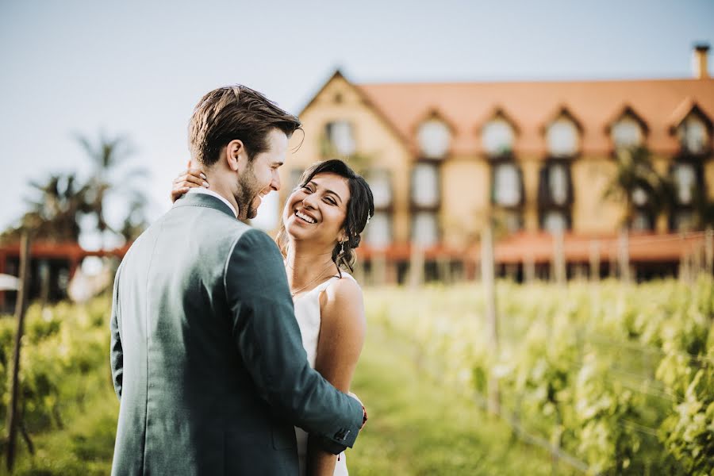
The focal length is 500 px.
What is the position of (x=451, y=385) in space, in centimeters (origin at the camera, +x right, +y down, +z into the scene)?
(141, 220, 743)

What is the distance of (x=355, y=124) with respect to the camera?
28.3 metres

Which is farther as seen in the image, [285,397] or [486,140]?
[486,140]

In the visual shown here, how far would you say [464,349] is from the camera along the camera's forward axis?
234 inches

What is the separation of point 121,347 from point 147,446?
18.7 inches

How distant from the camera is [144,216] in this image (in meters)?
32.2

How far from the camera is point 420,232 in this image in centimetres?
2961

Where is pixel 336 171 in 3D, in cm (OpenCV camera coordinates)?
(-8, -27, 205)

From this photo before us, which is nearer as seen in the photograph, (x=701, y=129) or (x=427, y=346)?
(x=427, y=346)

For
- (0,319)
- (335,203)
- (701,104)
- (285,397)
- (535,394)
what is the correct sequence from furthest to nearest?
(701,104)
(0,319)
(535,394)
(335,203)
(285,397)

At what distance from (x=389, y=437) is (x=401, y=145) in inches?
966

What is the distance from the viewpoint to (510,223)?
96.8ft

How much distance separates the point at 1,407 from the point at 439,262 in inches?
947

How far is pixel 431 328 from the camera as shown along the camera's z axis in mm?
7812

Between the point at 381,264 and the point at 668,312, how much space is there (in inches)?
835

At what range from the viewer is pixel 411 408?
6523mm

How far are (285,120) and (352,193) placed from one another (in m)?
0.52

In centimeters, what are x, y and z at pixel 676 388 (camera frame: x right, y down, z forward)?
(180, 85, 280)

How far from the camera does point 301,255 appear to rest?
2.03 metres

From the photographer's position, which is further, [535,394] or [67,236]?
[67,236]

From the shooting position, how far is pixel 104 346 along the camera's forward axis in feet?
22.4

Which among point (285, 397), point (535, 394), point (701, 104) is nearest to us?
point (285, 397)

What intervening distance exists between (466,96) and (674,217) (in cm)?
1425
